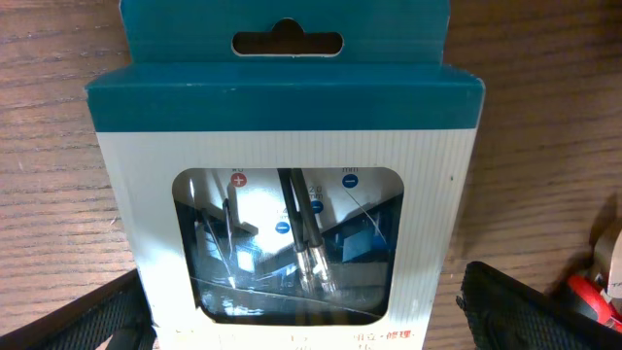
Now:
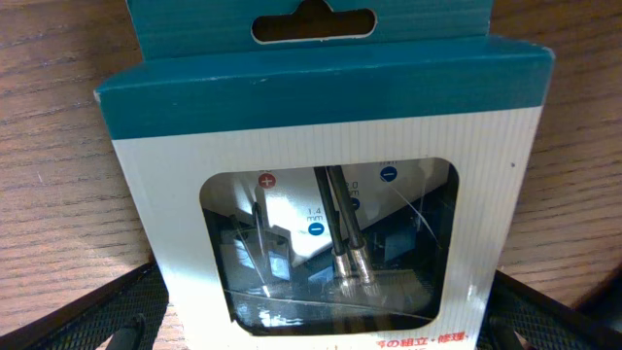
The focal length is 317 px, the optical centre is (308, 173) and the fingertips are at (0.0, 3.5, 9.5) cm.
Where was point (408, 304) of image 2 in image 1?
[361, 302]
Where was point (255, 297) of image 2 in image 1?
[219, 286]
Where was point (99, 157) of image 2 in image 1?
[78, 150]
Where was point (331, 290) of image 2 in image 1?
[289, 284]
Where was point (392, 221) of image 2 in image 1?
[351, 224]
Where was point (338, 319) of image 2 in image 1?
[299, 312]
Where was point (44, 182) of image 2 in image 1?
[24, 169]
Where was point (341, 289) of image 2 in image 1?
[301, 284]
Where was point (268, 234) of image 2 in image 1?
[237, 229]
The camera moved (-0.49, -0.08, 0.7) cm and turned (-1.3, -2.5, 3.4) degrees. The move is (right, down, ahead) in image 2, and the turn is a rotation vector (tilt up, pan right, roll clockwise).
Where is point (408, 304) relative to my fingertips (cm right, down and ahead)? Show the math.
In image 1: (361, 302)
Lens distortion: small
With the camera's turn undone = (361, 302) rotated by (1.3, 2.5, -3.4) degrees = (382, 291)
Disparity in x = 382 - 408 = -26 px
Pixels from centre = 382 - 308 = 74 px
Depth = (focal length × move right - pixels from centre × move ahead) / disparity = (317 × (-0.49) - 74 × 0.7) / (-26) = (-155.33 - 51.8) / (-26) = -207.13 / (-26) = 8.0 cm
Right of the camera = (x - centre x) × depth / focal length = (408 - 308) × 8.0 / 317 = 2.5 cm
Down from the camera = (y - centre y) × depth / focal length = (304 - 173) × 8.0 / 317 = 3.3 cm
Offset = (right, down, depth) - fingertips = (2.5, 3.3, 8.0) - (0.0, 3.5, 9.5) = (2.5, -0.2, -1.5) cm
Is that point where the fingertips would close? maybe
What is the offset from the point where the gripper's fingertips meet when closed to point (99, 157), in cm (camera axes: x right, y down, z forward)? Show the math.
In image 1: (78, 150)
Lens distortion: small
With the camera's turn undone = (78, 150) rotated by (1.3, 2.5, -3.4) degrees = (97, 156)
Disparity in x = 97 - 99 = -2 px, too small to triangulate
Estimated depth ≈ 7.9 cm
Right of the camera = (x - centre x) × depth / focal length = (99 - 308) × 7.9 / 317 = -5.2 cm
Down from the camera = (y - centre y) × depth / focal length = (157 - 173) × 7.9 / 317 = -0.4 cm
Offset = (right, down, depth) - fingertips = (-5.2, -0.4, 7.9) - (0.0, 3.5, 9.5) = (-5.2, -3.9, -1.6) cm
Is that point where the fingertips would close? no
